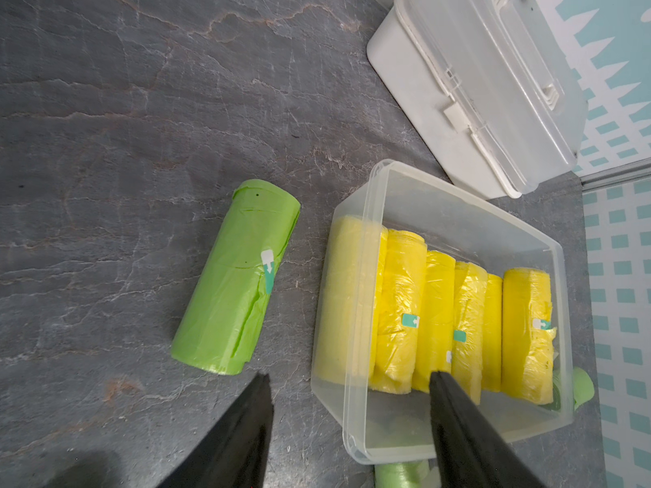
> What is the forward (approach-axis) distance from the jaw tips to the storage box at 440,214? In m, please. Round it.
Approx. 0.21 m.
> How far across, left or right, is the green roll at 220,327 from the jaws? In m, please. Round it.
0.08 m to the left to line up with the green roll at 220,327.
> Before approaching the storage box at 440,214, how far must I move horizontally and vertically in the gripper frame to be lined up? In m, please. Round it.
To line the gripper up with the storage box at 440,214 in its own frame, it should move 0.10 m to the right and 0.02 m down.
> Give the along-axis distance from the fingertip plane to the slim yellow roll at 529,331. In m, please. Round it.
About 0.17 m.
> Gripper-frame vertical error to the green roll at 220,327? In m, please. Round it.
The up/down move of the end effector in its own frame that lines it up with the green roll at 220,327 is 0.04 m down.
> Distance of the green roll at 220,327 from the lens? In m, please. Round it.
0.17 m.
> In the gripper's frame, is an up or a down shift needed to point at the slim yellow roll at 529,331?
For pointing at the slim yellow roll at 529,331, the required vertical shift in the gripper frame is down.
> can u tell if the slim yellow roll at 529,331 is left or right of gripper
Should be right.
